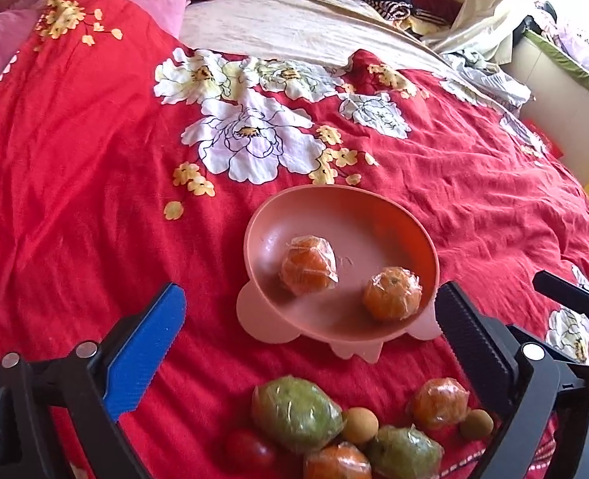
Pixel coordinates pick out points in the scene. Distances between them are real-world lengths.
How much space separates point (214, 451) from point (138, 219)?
177 mm

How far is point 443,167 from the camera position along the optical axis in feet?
1.094

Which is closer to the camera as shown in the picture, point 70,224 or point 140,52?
point 70,224

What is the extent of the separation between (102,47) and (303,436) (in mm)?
381

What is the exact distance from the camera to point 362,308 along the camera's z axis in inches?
8.88

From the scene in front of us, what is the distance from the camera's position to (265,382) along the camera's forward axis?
0.607 ft

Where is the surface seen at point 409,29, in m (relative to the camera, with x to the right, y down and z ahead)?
(0.609, -1.095, 1.290)

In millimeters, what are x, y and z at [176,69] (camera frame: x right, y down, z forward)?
(-170, -232, 366)

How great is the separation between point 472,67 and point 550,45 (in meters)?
0.557

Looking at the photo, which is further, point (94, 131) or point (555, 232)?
point (555, 232)

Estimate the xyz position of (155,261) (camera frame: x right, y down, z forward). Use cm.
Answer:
(-9.9, 1.8, 20.9)

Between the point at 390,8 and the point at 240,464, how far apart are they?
5.623ft

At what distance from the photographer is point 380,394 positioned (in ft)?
0.625

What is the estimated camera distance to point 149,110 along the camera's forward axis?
0.319 m

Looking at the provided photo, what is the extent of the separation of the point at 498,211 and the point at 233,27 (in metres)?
0.655

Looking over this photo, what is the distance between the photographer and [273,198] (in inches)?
9.54

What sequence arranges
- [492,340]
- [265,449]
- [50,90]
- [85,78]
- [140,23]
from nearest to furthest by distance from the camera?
1. [492,340]
2. [265,449]
3. [50,90]
4. [85,78]
5. [140,23]

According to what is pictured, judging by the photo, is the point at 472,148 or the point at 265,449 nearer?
the point at 265,449

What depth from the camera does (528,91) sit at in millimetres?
1112

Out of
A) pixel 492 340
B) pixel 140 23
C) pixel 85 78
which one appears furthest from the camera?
pixel 140 23

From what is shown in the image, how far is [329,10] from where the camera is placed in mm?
843

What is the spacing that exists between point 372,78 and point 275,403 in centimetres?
46.8

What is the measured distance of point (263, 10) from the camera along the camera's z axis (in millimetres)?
722
